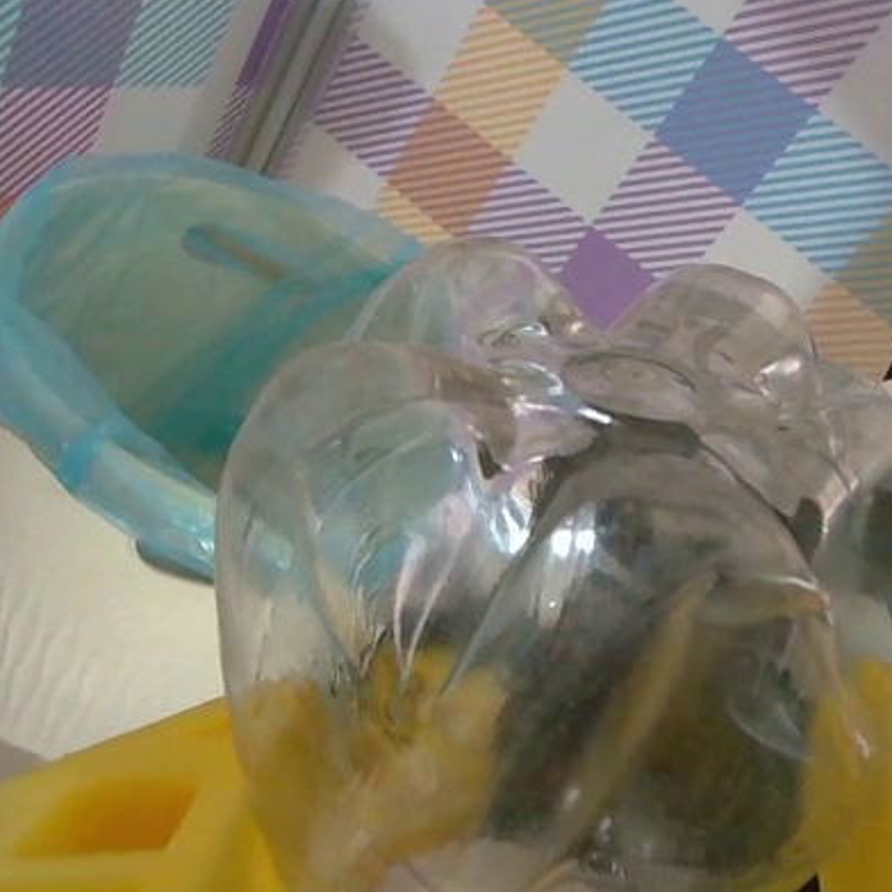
the bin seen at <55, 595> sideways distance from gripper:
left 23.3 cm
TCP advance needed to reach the bin seen at <55, 595>:
25.6 cm
